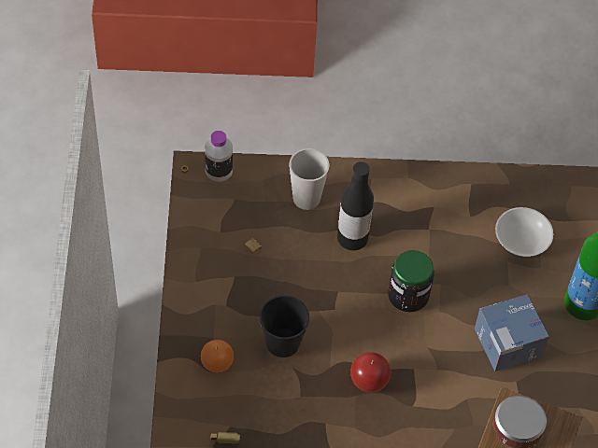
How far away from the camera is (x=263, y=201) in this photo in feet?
9.95

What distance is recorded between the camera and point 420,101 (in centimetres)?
403.3

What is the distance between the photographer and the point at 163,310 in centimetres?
289.1

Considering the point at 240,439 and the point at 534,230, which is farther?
the point at 534,230

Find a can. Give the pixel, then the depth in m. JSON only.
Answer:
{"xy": [519, 422], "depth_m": 2.564}

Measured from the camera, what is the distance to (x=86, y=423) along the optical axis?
3.07m

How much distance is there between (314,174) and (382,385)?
1.533 ft

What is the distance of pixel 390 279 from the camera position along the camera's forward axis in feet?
9.49

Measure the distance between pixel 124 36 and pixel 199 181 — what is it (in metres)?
0.99

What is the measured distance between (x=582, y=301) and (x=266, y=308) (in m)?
0.58

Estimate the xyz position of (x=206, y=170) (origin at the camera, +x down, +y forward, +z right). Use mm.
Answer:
(-105, 3044, -180)

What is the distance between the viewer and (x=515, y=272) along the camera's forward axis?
296.6 cm

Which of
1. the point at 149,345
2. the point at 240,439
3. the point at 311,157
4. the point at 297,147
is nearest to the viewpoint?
the point at 240,439

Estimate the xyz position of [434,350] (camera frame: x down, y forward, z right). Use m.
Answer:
(0.234, 2.867, 0.251)

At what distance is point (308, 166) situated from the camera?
118.16 inches

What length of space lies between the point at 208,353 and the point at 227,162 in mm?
417

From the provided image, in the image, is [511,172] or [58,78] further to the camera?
[58,78]

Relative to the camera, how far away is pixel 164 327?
2872mm

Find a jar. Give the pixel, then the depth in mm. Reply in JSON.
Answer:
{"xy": [411, 281], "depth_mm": 2822}
